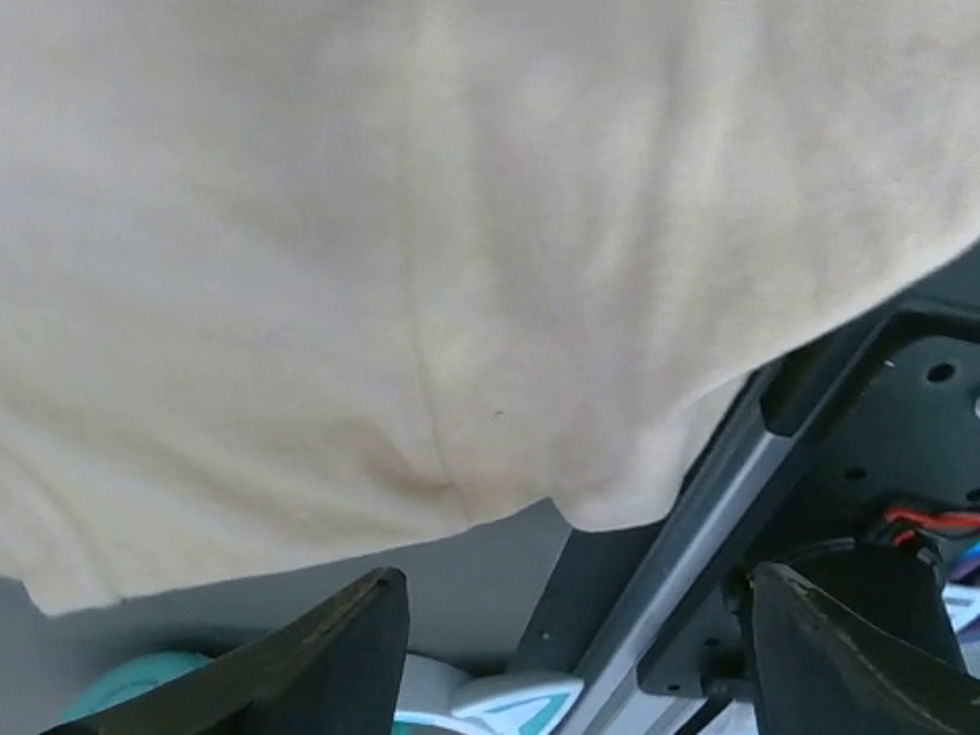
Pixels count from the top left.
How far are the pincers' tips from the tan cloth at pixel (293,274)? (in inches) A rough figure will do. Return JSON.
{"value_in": 4}
